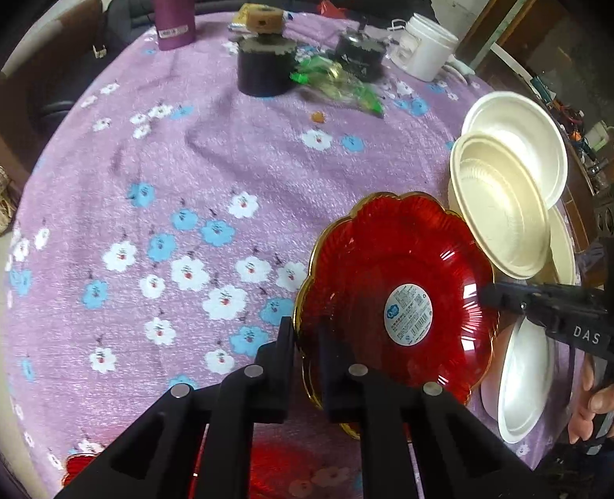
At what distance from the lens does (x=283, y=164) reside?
0.572ft

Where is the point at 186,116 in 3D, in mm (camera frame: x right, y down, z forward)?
(-109, -122, 174)

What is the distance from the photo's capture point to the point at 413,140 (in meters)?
0.215

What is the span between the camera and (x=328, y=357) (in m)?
0.082

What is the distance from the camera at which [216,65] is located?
0.691 ft

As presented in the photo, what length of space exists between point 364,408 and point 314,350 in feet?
0.181

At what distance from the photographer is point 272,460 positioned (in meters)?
0.107

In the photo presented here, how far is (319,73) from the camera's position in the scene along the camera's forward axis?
0.201 m

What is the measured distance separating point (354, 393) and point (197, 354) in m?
0.099

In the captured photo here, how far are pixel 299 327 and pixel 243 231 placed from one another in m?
0.075

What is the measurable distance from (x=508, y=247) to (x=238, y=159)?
10.67 inches

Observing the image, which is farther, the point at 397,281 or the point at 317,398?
the point at 397,281

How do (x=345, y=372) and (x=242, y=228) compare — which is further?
(x=242, y=228)

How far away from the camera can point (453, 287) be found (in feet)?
0.498

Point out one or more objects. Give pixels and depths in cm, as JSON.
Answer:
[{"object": "red plate", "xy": [397, 294], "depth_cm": 15.1}, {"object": "smooth paper sticker", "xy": [408, 315], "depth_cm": 14.9}, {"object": "purple tablecloth", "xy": [228, 161], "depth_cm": 16.6}]

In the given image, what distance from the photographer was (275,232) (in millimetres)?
157

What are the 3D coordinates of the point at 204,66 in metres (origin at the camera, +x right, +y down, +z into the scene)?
(-0.122, -0.223, 0.208)

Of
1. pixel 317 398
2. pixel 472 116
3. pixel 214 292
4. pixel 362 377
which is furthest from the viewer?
pixel 472 116
